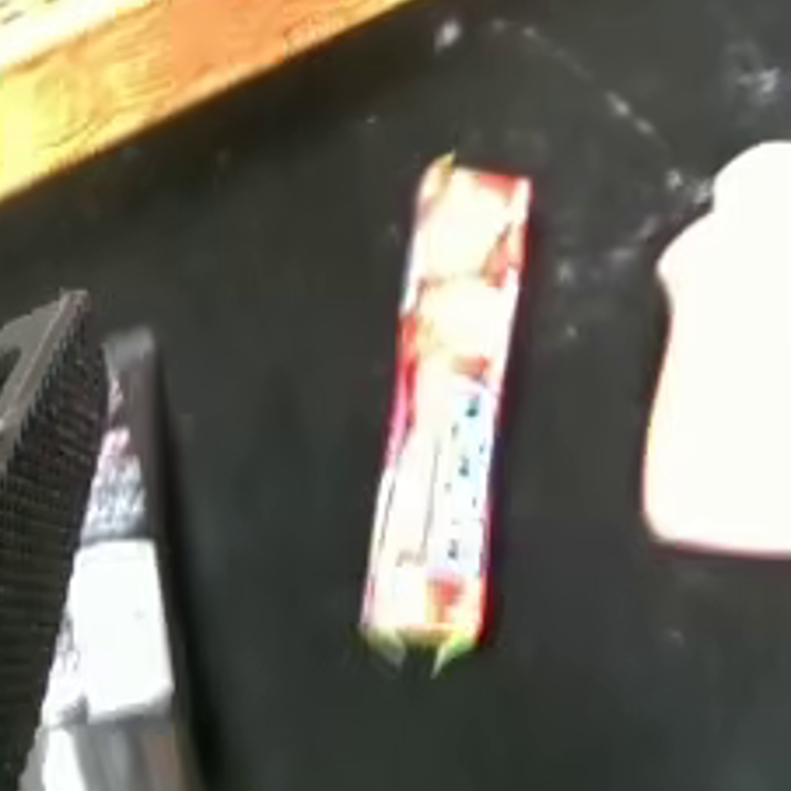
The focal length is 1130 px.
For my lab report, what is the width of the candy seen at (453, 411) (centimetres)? Approx. 2.8 centimetres.
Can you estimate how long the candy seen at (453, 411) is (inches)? Approx. 5.2 inches.
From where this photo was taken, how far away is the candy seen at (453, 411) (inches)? Approx. 11.7 inches.
